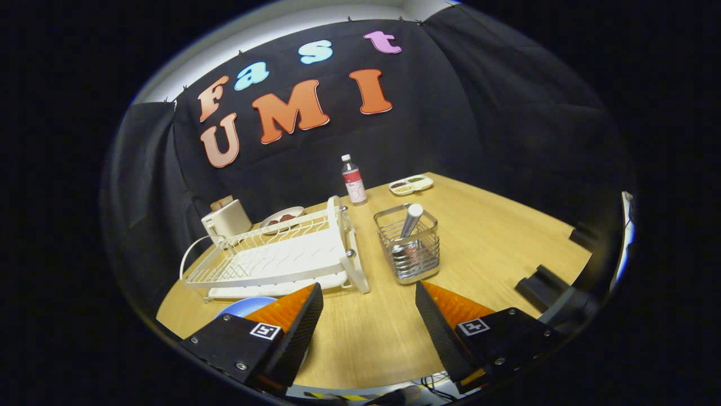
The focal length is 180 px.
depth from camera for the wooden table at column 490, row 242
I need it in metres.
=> 0.28 metres
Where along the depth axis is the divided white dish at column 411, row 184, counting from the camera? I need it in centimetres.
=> 62 centimetres
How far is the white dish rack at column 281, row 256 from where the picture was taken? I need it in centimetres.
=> 42 centimetres
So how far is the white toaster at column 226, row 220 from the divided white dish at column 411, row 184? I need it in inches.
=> 28 inches
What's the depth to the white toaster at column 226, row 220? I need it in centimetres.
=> 57 centimetres
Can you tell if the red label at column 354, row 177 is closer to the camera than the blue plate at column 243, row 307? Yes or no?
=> no
